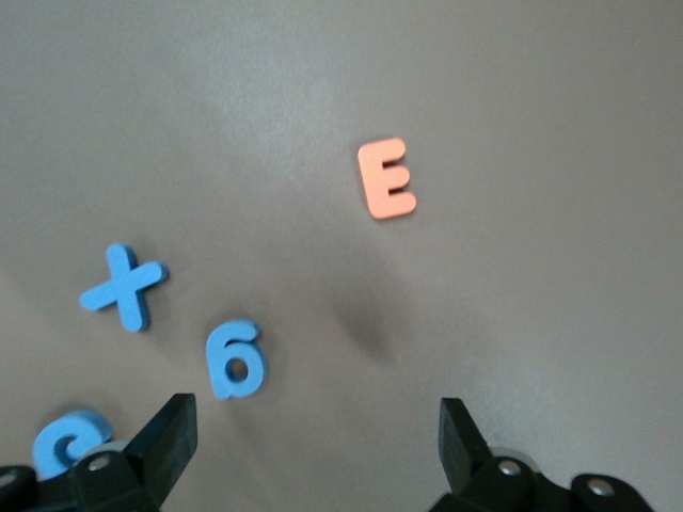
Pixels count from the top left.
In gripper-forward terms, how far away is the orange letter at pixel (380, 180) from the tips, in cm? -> 2.0 centimeters.
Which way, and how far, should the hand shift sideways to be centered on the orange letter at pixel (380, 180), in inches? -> Right by 1.0 inches.
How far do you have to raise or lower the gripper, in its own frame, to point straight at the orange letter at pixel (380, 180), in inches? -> Up by 3.7 inches.
